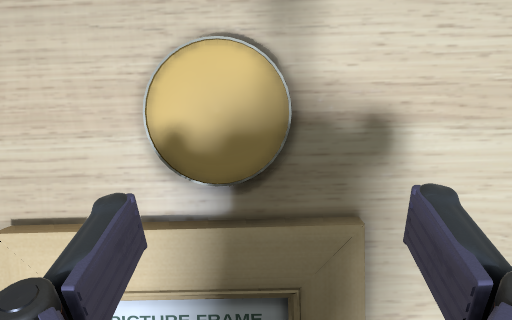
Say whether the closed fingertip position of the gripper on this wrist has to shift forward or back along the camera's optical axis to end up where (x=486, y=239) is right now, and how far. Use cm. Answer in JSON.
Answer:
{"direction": "back", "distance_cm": 3.4}

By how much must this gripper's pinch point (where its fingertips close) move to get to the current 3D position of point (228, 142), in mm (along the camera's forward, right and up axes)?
(71, -21, 30)

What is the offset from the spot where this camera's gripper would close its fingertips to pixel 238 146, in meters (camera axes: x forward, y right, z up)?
(0.071, -0.015, 0.028)

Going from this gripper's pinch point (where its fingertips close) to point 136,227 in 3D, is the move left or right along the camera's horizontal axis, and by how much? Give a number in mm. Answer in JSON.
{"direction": "left", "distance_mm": 49}

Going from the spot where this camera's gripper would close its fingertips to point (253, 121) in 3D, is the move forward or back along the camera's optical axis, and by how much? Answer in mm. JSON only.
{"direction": "forward", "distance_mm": 70}

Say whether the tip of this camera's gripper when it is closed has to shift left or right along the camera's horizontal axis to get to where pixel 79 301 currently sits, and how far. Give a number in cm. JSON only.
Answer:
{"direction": "left", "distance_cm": 5.1}

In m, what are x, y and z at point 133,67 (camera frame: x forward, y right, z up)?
(0.226, -0.075, 0.056)

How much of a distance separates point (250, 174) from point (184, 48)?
0.078 metres

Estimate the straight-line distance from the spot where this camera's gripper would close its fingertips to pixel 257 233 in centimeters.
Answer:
8.3

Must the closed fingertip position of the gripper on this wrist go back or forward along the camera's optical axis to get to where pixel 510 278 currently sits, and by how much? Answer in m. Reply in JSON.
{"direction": "back", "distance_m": 0.048}

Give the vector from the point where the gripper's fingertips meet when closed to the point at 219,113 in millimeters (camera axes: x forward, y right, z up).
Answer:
(70, -26, 46)

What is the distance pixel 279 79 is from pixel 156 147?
3.09 inches

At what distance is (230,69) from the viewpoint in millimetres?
202

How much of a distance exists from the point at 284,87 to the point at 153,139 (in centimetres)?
7.9

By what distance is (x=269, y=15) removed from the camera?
22.1 cm

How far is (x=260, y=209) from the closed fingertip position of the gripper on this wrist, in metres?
0.097

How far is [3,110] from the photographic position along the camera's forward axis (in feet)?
0.756

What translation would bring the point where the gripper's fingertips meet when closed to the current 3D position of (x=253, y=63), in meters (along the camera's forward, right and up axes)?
(0.067, -0.007, 0.073)

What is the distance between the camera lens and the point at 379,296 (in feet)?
0.768

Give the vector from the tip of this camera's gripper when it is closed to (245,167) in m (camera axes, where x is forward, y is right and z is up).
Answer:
(0.073, -0.011, 0.016)
